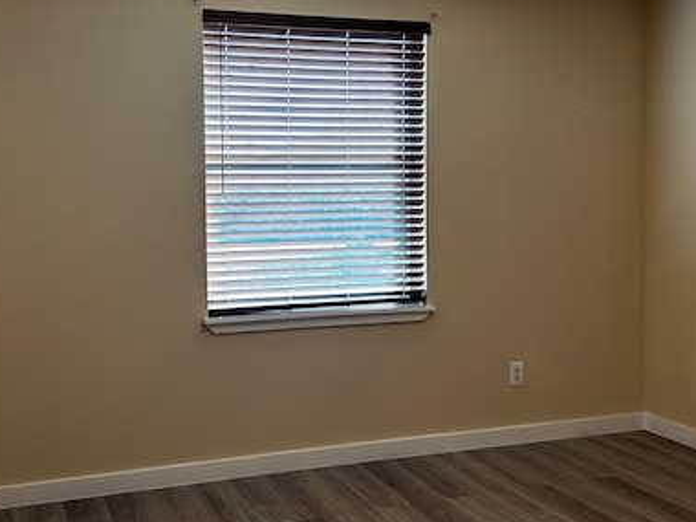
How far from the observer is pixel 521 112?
4.43 meters

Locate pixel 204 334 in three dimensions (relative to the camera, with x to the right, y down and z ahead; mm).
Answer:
(-672, 340, 3885)

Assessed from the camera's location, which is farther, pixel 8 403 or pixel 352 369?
pixel 352 369

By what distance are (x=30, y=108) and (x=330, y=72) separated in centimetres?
142

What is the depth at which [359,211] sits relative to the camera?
4173mm

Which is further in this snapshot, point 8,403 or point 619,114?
point 619,114

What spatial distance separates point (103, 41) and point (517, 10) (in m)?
2.16

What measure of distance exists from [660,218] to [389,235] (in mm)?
1562

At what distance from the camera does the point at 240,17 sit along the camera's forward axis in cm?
381

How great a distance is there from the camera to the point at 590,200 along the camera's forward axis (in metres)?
4.64

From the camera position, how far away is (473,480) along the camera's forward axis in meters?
4.02

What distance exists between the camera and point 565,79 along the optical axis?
178 inches

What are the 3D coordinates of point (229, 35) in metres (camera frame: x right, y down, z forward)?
(-0.55, -1.06, 3.82)

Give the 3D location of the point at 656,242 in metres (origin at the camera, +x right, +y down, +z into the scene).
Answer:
(1.70, -0.11, 4.72)

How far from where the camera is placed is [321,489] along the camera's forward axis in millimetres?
3864

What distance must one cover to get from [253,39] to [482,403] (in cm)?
223

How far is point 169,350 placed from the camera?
151 inches

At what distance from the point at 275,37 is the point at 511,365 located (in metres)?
2.13

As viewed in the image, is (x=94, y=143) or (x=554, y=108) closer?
(x=94, y=143)

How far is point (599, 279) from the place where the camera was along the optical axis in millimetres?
4717

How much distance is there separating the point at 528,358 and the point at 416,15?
1909 millimetres
